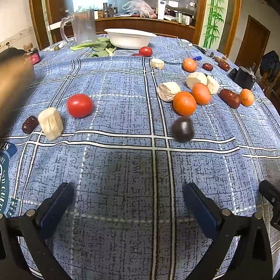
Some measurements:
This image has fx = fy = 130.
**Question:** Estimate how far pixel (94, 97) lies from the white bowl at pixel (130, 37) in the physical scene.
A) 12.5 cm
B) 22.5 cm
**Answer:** B) 22.5 cm

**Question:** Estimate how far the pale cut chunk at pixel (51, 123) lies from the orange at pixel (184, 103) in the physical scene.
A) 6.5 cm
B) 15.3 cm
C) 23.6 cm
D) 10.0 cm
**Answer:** B) 15.3 cm

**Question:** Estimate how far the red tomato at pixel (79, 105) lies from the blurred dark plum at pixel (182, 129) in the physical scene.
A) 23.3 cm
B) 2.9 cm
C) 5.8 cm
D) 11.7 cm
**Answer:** D) 11.7 cm

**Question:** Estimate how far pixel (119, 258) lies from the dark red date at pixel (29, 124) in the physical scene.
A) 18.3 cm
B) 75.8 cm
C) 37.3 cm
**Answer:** A) 18.3 cm

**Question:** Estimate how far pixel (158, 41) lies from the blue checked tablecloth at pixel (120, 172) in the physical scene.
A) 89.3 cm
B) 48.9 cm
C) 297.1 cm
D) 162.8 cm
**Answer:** B) 48.9 cm

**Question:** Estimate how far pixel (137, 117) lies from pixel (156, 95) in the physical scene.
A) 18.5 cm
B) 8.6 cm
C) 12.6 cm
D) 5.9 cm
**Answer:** D) 5.9 cm

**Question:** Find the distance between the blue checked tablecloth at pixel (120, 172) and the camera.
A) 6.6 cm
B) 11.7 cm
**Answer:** B) 11.7 cm

